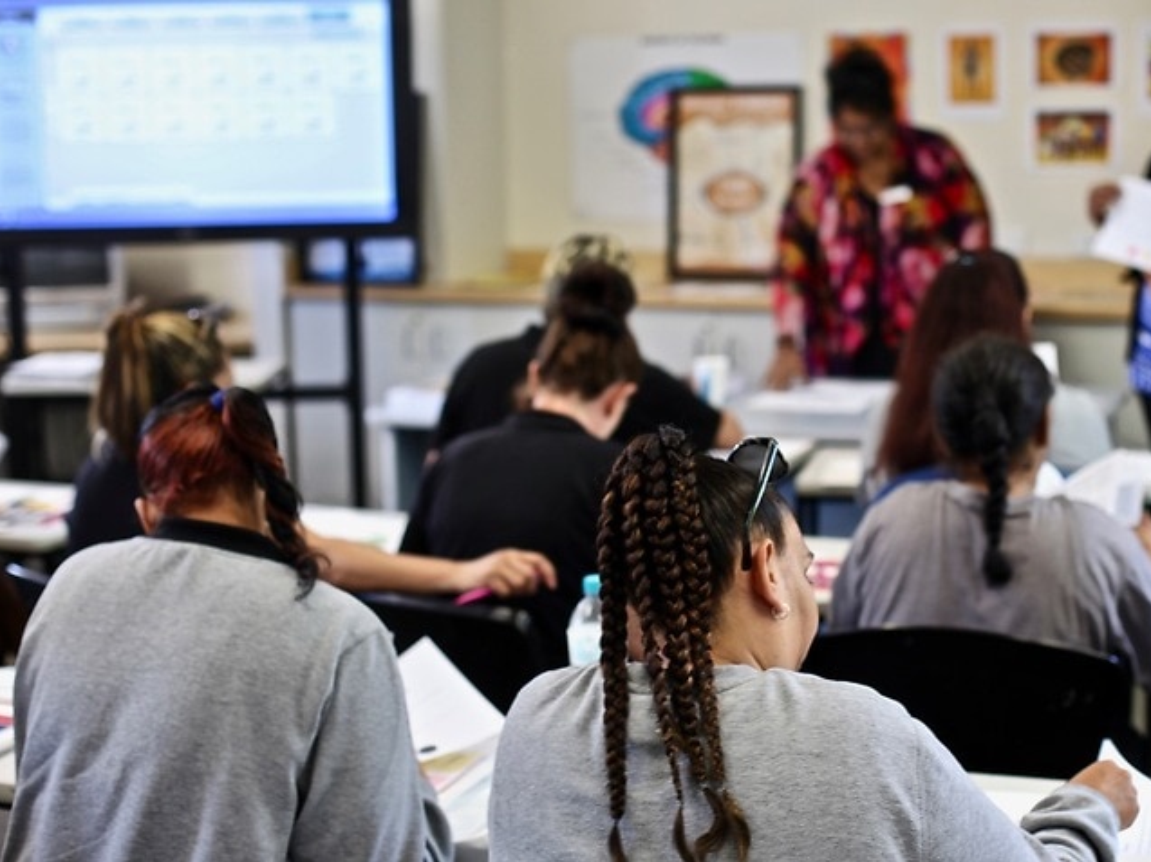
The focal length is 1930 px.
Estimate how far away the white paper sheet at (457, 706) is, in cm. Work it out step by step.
Edges: (425, 637), (457, 750)
Actual span ≈ 16.1 cm
Apparent span = √((457 - 425)² + (750 - 637)²) = 117 px
Depth = focal length · actual span / apparent span = 1930 · 16.1 / 117 = 265.6 cm
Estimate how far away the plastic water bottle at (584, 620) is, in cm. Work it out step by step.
Edges: (586, 575), (586, 665)
Actual span ≈ 12.0 cm
Apparent span = 665 - 575 = 90 px
Depth = focal length · actual span / apparent span = 1930 · 12.0 / 90 = 257.3 cm
